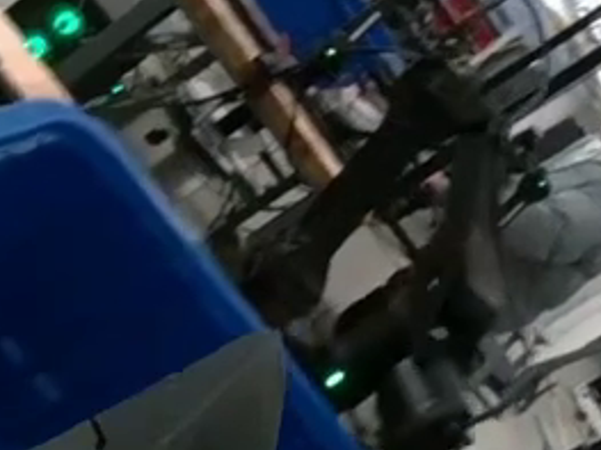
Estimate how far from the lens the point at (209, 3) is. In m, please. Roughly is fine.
1.73 m
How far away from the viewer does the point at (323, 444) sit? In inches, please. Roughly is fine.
20 in
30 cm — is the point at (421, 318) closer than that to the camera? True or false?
false
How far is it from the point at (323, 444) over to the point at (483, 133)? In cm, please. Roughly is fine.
39 cm
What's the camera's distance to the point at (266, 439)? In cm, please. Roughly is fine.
10 cm
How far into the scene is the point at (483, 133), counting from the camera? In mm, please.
756 mm
